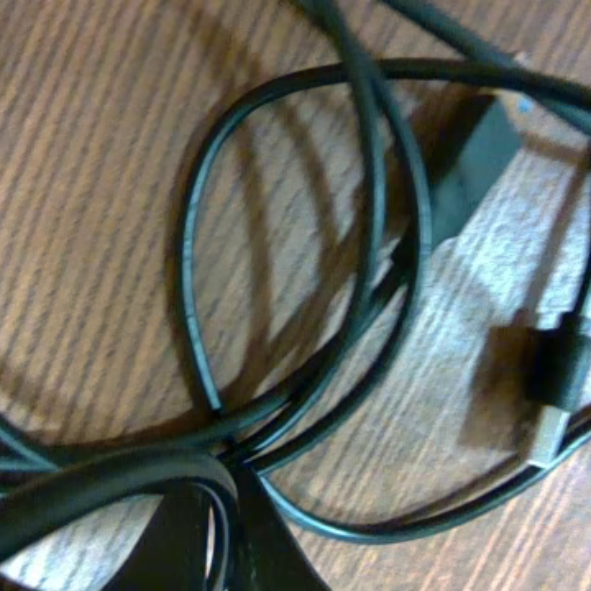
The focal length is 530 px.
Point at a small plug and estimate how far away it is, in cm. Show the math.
Position in the image: (565, 347)
Edge pixels: (539, 467), (572, 313)
Apparent span = √((572 − 539)² + (467 − 313)²) = 157 px
Physical span ≈ 3.5 cm
Distance from the camera = focal length × physical span / apparent span = 530 × 3.5 / 157 = 11.8 cm
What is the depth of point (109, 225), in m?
0.104
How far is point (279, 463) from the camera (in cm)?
10.8
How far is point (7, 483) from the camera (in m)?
0.102
